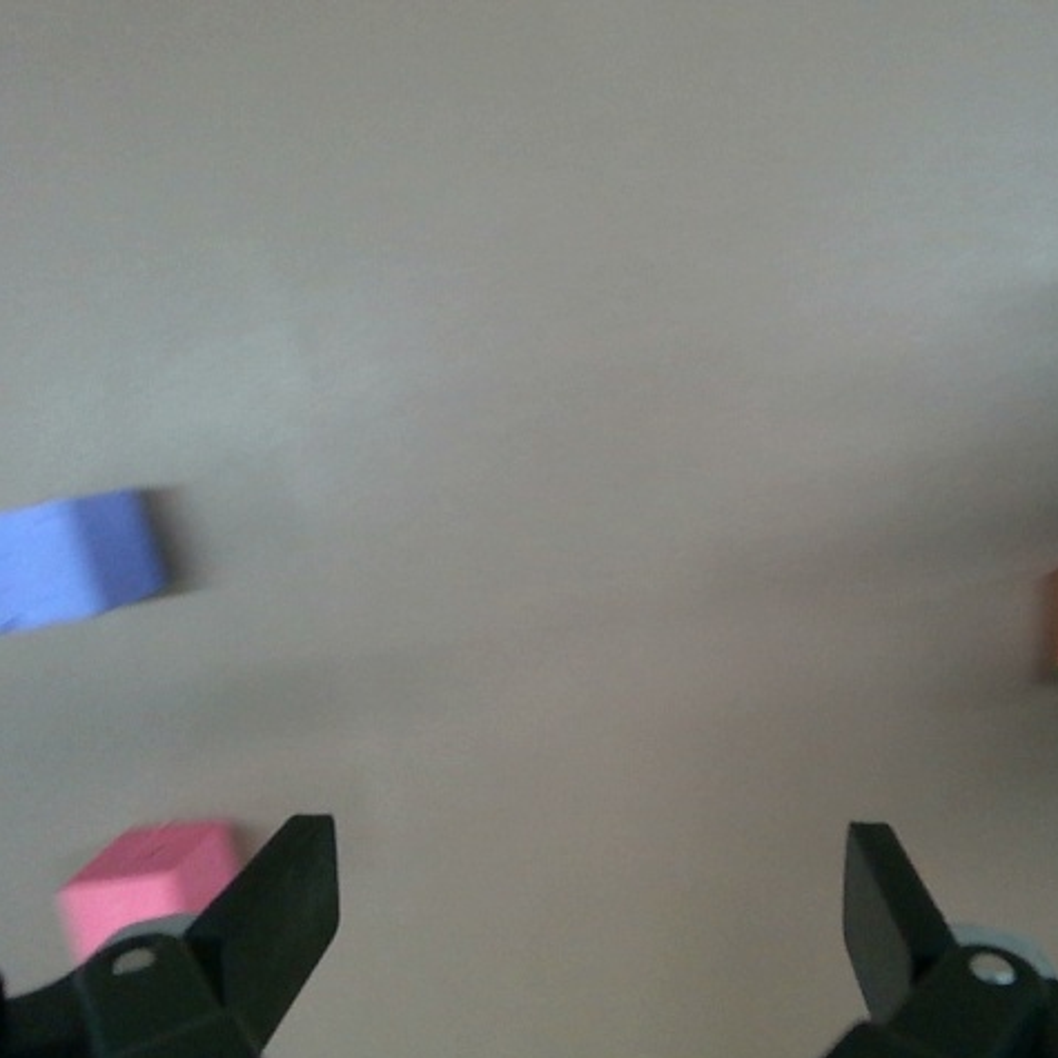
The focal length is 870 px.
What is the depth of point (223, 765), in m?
0.502
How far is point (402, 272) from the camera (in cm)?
45.2
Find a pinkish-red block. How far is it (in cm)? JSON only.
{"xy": [161, 869], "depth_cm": 46.1}
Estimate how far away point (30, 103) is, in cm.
43.5
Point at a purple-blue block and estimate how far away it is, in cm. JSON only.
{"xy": [72, 557], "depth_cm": 42.0}
